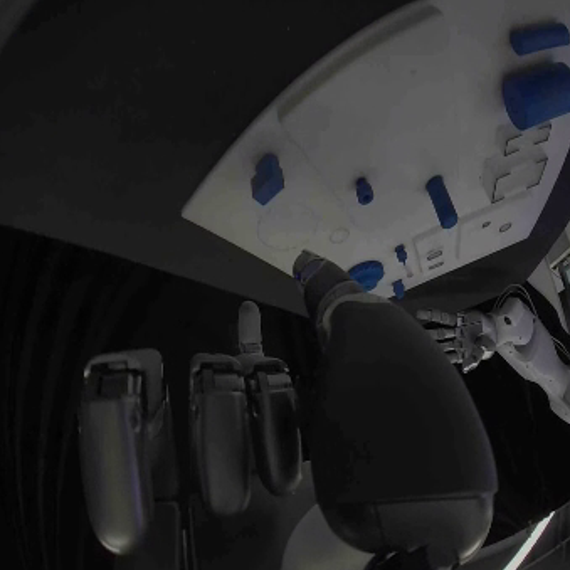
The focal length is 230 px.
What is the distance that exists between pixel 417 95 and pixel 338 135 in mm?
57

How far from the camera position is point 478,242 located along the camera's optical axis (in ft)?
0.893

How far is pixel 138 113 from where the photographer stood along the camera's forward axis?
123 mm

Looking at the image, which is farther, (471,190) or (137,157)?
(471,190)

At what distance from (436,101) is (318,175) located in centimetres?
10.1

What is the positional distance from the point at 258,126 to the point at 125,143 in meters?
0.098

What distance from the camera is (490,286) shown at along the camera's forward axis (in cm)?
48.2

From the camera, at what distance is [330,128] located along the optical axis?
5.30 inches

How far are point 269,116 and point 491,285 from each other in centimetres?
68.0

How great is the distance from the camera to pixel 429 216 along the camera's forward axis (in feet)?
0.767

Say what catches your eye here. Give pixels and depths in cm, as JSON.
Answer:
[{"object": "board", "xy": [394, 98], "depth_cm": 11.7}]

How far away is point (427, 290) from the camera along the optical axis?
44.7 cm

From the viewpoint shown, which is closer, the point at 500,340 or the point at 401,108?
the point at 401,108

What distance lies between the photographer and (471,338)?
0.362 m

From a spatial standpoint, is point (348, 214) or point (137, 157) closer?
point (137, 157)

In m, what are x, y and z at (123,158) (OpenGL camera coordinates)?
(-0.124, 0.082, -0.143)

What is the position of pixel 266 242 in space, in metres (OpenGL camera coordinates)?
(-0.020, 0.037, -0.248)

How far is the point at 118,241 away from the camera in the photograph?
0.680ft
